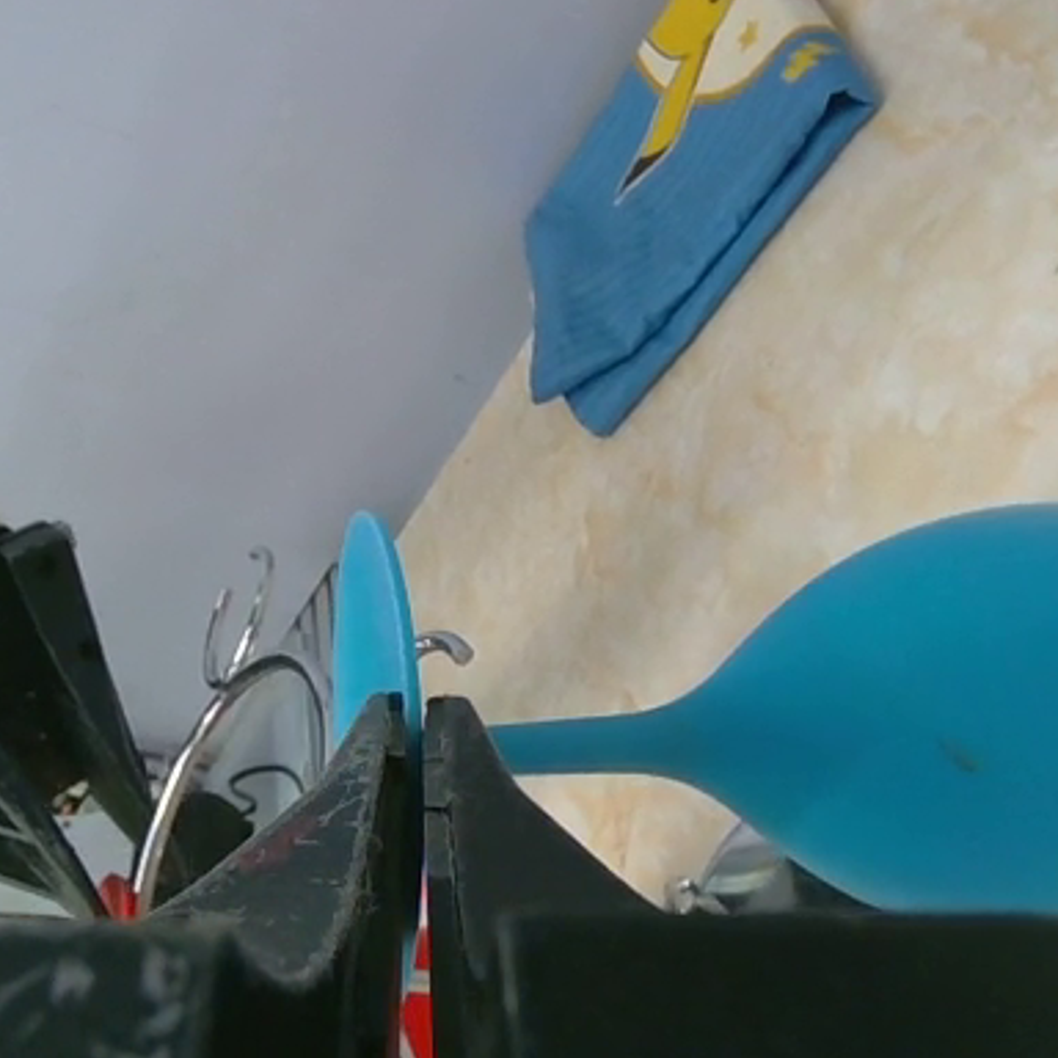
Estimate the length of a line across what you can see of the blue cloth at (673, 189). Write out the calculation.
Physical span ≈ 22.5 cm
Edge pixels: (531, 369), (801, 28)
Span in the image = √((801 − 531)² + (369 − 28)²) = 435 px
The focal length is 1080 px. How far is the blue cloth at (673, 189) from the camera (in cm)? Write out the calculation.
Depth = focal length × physical span ÷ span in the image = 1080 × 22.5 ÷ 435 = 55.9 cm
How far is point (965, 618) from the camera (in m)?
0.148
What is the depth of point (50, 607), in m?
0.354
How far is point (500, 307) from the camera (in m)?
0.807
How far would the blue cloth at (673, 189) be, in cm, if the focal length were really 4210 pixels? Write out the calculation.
Depth = focal length × physical span ÷ span in the image = 4210 × 22.5 ÷ 435 = 217.8 cm
